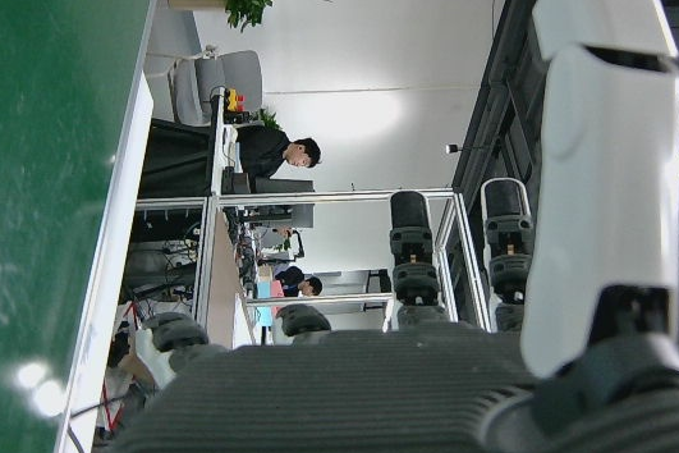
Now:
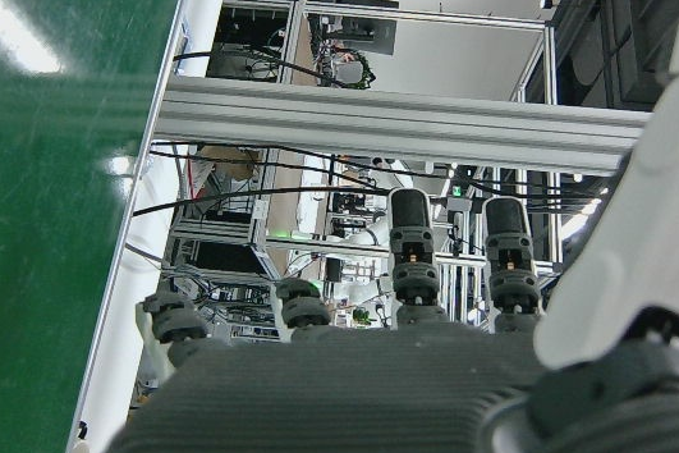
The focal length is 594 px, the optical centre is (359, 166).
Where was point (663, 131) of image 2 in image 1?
moved
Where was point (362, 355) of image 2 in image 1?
on the gripper
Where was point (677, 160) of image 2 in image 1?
moved
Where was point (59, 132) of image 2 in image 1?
out of view
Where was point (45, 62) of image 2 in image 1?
out of view
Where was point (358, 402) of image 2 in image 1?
on the gripper
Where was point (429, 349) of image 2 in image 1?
on the gripper
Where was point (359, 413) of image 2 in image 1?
on the gripper
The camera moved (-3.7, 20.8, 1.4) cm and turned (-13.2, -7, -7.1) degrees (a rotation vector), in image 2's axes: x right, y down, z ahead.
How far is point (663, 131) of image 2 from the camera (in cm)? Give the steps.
Same point in image 1: it moved, so can't triangulate
Depth by eye ≈ 10.3 cm
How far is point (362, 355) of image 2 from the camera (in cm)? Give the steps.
Same point in image 1: it moves with the camera, so can't triangulate
Depth by eye ≈ 10.9 cm
